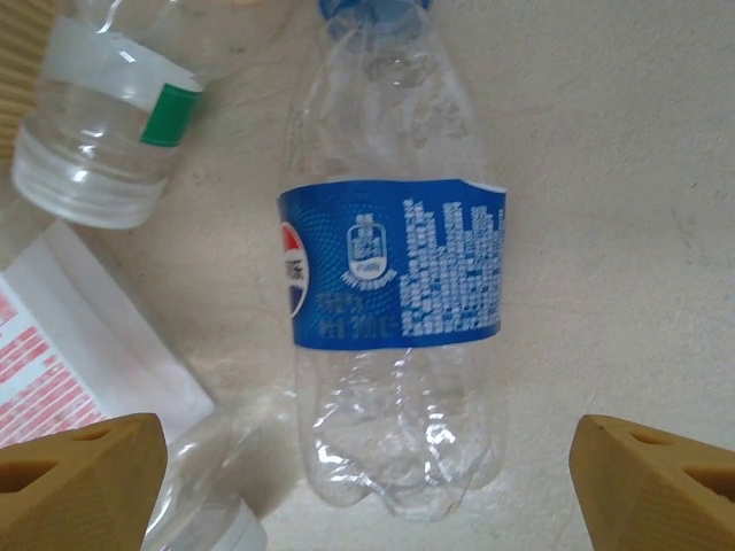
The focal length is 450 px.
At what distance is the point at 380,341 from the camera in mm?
109

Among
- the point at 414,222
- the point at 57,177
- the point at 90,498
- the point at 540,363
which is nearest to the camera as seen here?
the point at 90,498

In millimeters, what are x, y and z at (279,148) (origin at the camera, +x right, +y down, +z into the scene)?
(-29, -42, 154)

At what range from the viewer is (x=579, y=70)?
0.138 m

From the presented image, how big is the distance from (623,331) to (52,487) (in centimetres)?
15.3

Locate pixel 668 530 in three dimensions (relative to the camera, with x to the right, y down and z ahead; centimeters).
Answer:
(4.4, 3.7, 6.5)

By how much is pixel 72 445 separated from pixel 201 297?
0.306ft

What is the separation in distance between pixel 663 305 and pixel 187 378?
0.167 meters

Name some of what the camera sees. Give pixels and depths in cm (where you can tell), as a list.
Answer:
- green-tagged bottle (98,149): 13.0 cm
- blue-labelled bottle (402,436)

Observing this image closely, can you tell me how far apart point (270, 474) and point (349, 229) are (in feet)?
0.370

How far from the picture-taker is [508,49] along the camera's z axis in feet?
0.459

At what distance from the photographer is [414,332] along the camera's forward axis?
0.109m

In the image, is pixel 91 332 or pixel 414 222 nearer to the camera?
pixel 414 222

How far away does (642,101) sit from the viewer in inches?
5.38

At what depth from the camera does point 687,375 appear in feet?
0.477

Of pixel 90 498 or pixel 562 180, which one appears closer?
pixel 90 498

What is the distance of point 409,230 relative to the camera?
109 millimetres

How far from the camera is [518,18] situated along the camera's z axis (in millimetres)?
138
